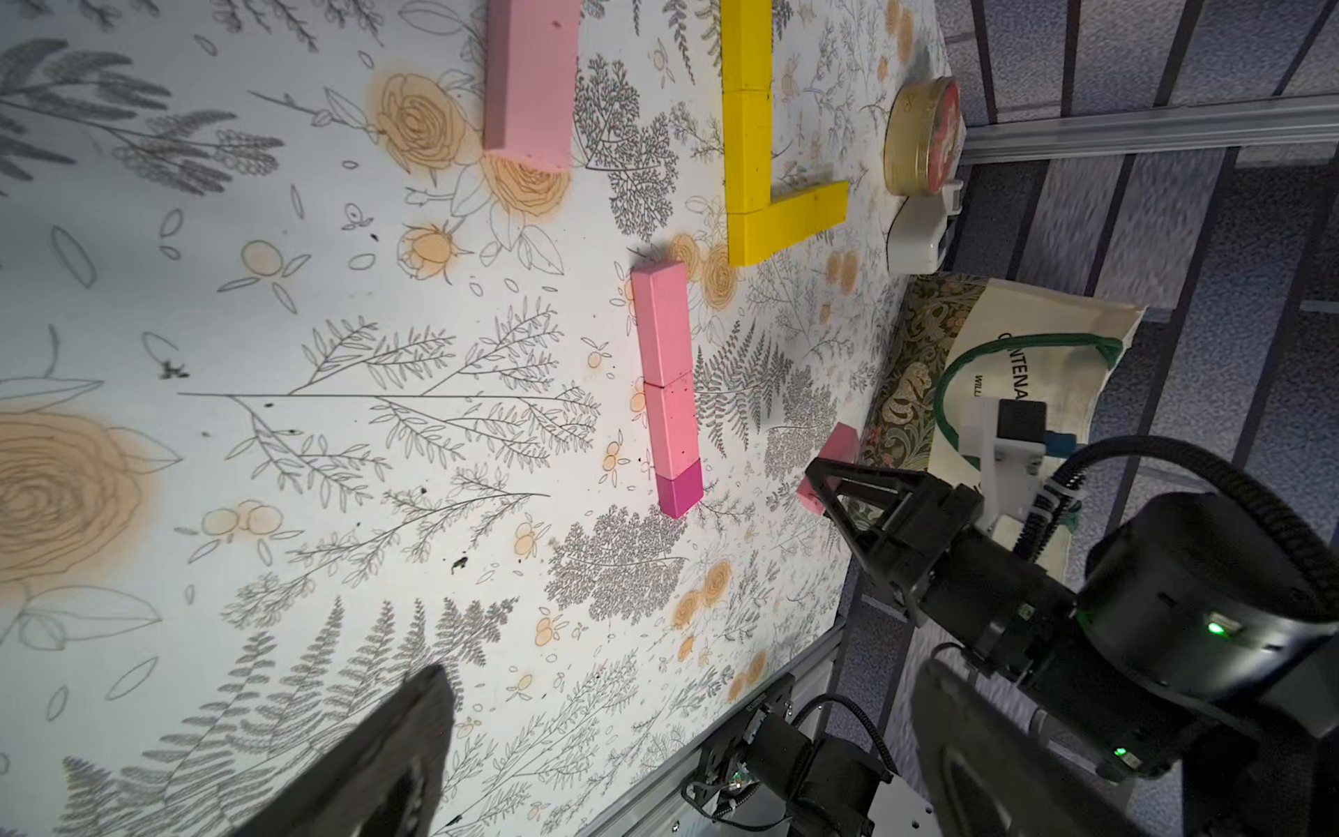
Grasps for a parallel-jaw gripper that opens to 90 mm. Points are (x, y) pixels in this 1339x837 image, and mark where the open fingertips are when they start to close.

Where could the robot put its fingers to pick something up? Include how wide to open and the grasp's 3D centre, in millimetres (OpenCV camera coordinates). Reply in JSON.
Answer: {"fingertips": [[626, 424], [697, 370]], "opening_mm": 65, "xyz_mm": [-7, -11, 285]}

